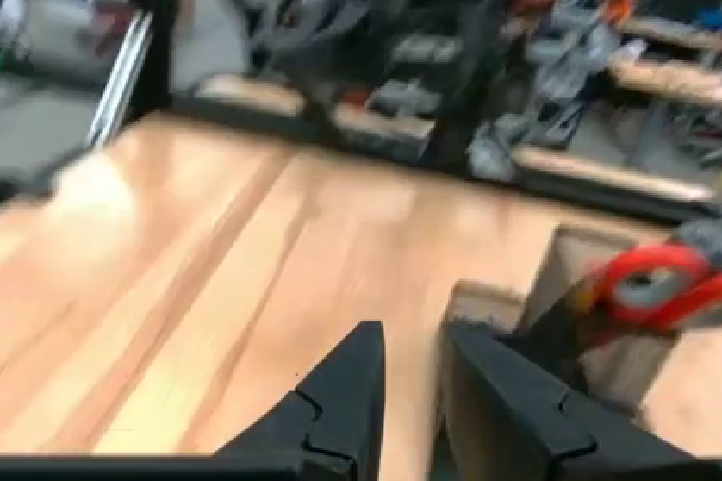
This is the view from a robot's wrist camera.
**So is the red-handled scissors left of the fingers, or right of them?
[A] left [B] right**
B

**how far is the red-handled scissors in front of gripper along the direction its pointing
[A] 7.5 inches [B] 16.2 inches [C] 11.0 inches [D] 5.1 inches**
D

